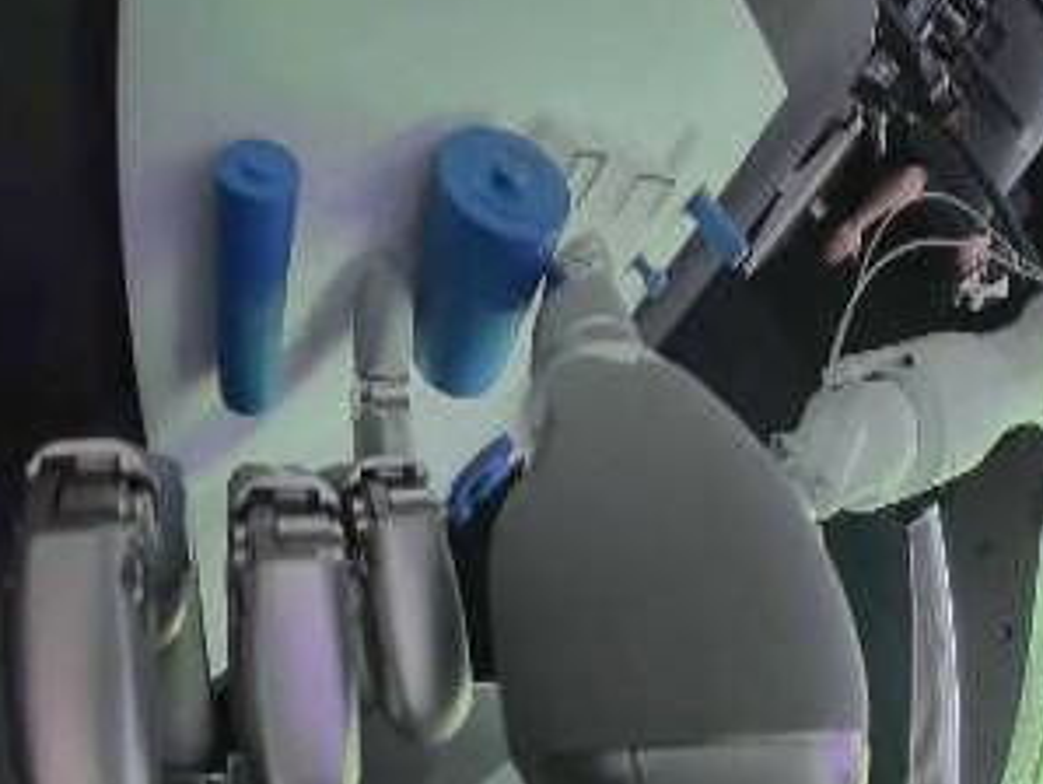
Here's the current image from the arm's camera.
Suppose the slimmer blue peg and the blue cylinder seen at (481, 257) were shifted, keeping their distances from the camera, so it looked straight through both. Which would be at the back, the slimmer blue peg or the blue cylinder seen at (481, 257)?

the blue cylinder

Is it untrue that the blue cylinder seen at (481, 257) is not left of the slimmer blue peg?

no

In a copy of this image mirrored top-to-bottom, is the slimmer blue peg to the right or left of the blue cylinder seen at (481, 257)?

left

Pulled directly away from the camera, would the slimmer blue peg lead the way ahead of the blue cylinder seen at (481, 257)?

no

